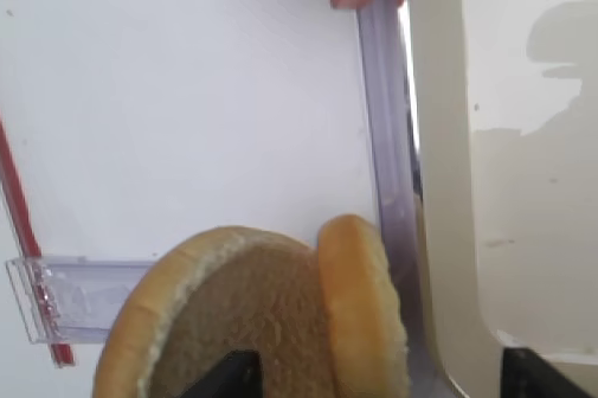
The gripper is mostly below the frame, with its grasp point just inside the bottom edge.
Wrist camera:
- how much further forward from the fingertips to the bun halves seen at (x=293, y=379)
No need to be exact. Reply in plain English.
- 4 cm ahead.
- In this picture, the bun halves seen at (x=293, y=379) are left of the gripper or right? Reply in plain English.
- I'd say left.
